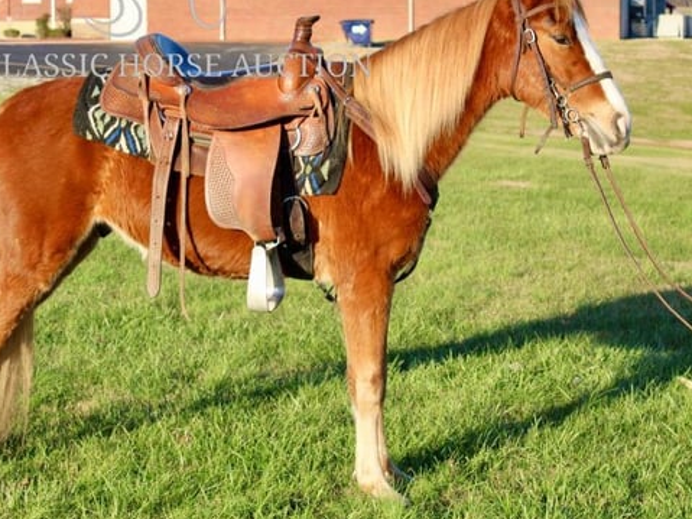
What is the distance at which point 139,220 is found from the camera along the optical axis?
462 cm

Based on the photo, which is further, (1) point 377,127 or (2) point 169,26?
(2) point 169,26

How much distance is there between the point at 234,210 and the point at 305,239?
0.34 metres

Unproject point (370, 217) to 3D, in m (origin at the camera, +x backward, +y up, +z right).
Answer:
(-4.46, 0.18, 0.10)

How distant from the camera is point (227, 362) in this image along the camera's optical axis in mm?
5879

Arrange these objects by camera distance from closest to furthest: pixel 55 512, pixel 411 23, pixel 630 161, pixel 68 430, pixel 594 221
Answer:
1. pixel 55 512
2. pixel 68 430
3. pixel 594 221
4. pixel 630 161
5. pixel 411 23

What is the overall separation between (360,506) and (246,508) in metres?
0.45

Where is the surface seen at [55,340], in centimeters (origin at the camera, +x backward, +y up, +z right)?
(-638, -50, -178)

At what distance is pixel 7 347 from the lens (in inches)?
185

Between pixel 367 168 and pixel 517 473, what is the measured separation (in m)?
1.47

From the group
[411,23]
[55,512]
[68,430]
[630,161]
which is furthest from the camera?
[411,23]

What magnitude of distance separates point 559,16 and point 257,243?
5.13 ft

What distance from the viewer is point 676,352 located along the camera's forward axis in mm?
6358

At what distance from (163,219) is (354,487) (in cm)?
140

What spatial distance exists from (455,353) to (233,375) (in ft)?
4.64

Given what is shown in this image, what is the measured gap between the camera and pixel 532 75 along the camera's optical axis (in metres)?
4.38

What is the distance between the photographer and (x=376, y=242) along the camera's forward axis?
14.6ft

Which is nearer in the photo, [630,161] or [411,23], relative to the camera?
[630,161]

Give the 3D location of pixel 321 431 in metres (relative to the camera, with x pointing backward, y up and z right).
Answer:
(-4.96, -0.81, -0.12)

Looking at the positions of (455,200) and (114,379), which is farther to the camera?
(455,200)

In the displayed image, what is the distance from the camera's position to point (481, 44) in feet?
14.4

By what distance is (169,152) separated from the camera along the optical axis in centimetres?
446

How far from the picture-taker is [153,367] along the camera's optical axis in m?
5.80
